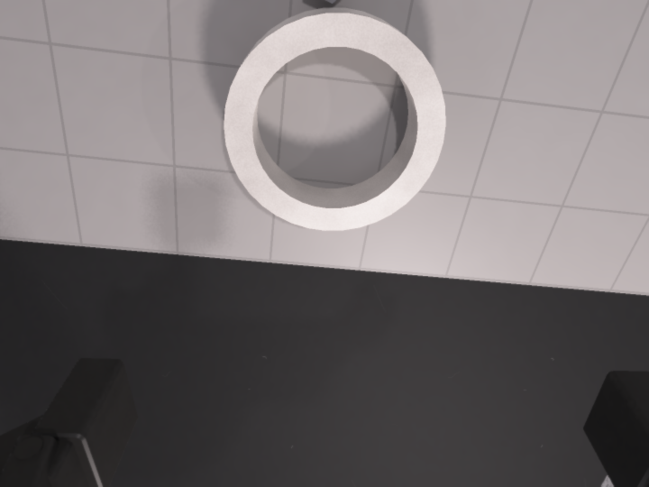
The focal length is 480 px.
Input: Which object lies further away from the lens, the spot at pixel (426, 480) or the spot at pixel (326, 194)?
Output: The spot at pixel (426, 480).
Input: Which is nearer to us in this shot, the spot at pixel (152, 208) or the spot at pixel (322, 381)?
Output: The spot at pixel (152, 208).
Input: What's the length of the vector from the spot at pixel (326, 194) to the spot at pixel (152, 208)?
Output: About 9.6 cm.
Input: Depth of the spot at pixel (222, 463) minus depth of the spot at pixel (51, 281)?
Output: About 9.5 cm.
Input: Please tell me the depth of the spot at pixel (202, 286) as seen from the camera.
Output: About 29.2 cm.
